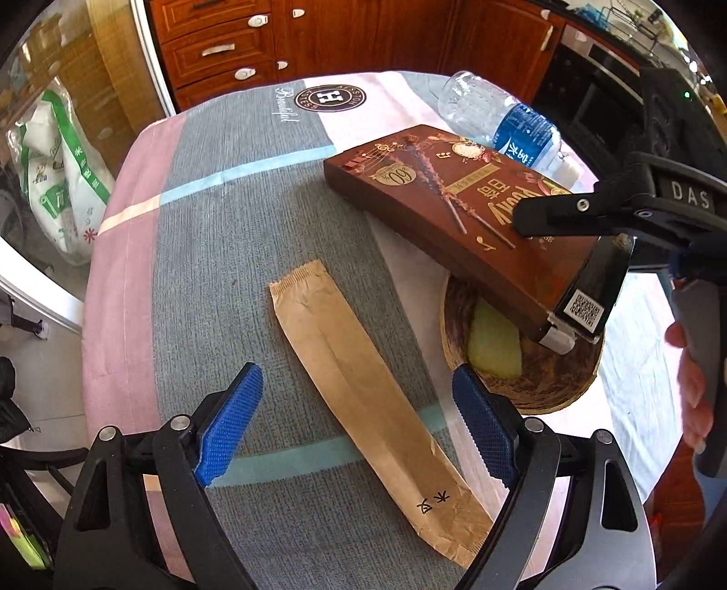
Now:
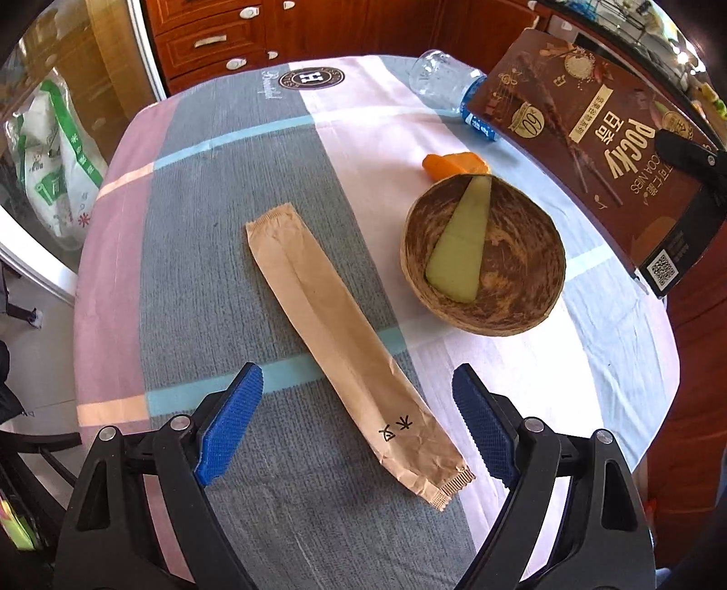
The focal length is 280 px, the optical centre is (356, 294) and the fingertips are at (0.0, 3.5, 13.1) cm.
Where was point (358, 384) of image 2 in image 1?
[398, 463]
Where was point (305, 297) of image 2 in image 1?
[342, 376]
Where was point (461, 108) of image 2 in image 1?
[494, 137]
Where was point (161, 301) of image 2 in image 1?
[179, 369]
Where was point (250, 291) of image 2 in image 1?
[280, 367]
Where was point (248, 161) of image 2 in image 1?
[267, 201]
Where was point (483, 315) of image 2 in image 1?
[531, 386]
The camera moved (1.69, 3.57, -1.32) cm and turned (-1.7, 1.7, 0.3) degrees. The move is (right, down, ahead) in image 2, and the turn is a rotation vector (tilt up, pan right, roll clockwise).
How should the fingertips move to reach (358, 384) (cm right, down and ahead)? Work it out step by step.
Same point in image 1: (398, 463)
Lens distortion: too large to triangulate
Depth by eye: about 13.5 cm
Right of the camera: about 0.1 cm
Down from the camera: about 4.5 cm
From the fingertips = (right, down, depth) - fingertips = (0.1, 4.5, 13.5) - (0.0, 3.5, 13.1) = (0.1, 1.0, 0.4) cm
Between the fingers? maybe
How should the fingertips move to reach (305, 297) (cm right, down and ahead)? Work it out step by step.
Same point in image 1: (342, 376)
Lens distortion: small
Corrected for the turn = (342, 376) rotated by (1.7, -1.7, -0.3) degrees = (334, 367)
Shift in y = 367 - 297 = 70 px
Pixels from centre = 367 - 294 = 73 px
Depth = (focal length * move down - pixels from centre * move ahead) / shift = (280 * 3.57 - 73 * (-1.32)) / 70 = (999.6 - (-96.36)) / 70 = 1095.96 / 70 = 15.7 cm
Right of the camera = (x - centre x) * depth / focal length = (305 - 356) * 15.7 / 280 = -2.9 cm
Down from the camera = (y - centre y) * depth / focal length = (297 - 294) * 15.7 / 280 = 0.2 cm
From the fingertips = (right, down, depth) - fingertips = (-2.9, 0.2, 15.7) - (0.0, 3.5, 13.1) = (-2.9, -3.3, 2.6) cm
Between the fingers? no
